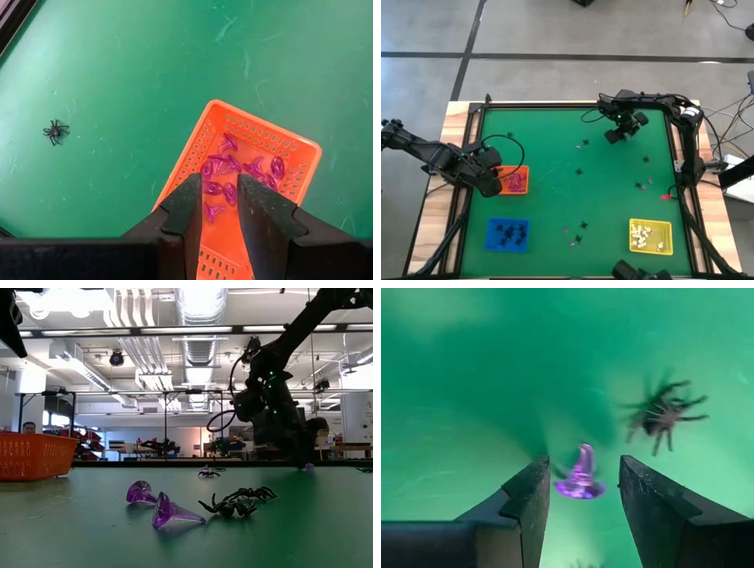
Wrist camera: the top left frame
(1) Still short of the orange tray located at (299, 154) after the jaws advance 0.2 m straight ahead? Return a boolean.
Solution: False
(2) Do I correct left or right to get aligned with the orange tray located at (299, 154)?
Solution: right
